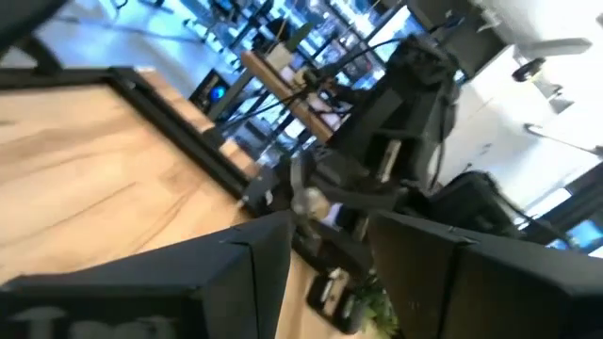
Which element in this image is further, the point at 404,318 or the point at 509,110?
the point at 509,110

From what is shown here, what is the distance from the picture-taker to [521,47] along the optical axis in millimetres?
4146

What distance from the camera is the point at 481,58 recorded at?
4.42 meters

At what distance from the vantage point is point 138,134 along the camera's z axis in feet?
1.65

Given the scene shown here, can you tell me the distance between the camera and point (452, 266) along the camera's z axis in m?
0.06

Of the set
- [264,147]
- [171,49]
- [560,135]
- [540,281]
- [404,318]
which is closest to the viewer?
[540,281]

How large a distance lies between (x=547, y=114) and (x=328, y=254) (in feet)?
17.09

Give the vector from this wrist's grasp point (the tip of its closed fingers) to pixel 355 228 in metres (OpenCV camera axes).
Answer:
(0.033, 0.027, 0.145)

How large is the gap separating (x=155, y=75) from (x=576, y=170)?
530.1 centimetres

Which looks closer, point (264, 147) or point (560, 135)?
point (264, 147)

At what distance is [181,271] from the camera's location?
0.160 feet

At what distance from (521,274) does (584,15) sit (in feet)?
14.77

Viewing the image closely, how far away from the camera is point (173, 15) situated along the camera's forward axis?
4.57 metres

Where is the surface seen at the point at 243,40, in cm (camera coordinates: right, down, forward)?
(-86.5, -189.8, 437.1)

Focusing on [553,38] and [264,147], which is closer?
[264,147]

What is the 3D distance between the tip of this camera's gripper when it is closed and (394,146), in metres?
0.20

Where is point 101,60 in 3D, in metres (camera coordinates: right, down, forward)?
(-1.563, -0.866, 2.330)

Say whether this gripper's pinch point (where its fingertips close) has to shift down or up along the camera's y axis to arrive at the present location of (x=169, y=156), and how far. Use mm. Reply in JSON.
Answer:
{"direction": "up", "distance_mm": 46}

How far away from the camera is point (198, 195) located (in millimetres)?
503

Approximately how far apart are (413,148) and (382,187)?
5.9 centimetres

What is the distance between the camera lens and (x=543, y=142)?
417.2 centimetres

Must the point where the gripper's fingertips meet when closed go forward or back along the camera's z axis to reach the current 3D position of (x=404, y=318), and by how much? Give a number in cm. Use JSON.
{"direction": "back", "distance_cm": 3.3}

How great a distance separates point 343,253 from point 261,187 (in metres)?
0.38

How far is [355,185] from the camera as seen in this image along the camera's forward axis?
259 millimetres

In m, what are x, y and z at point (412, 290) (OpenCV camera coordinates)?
(0.026, 0.028, 0.072)

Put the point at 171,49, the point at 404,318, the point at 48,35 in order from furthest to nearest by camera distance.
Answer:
the point at 171,49
the point at 48,35
the point at 404,318

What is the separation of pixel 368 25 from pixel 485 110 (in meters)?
2.08
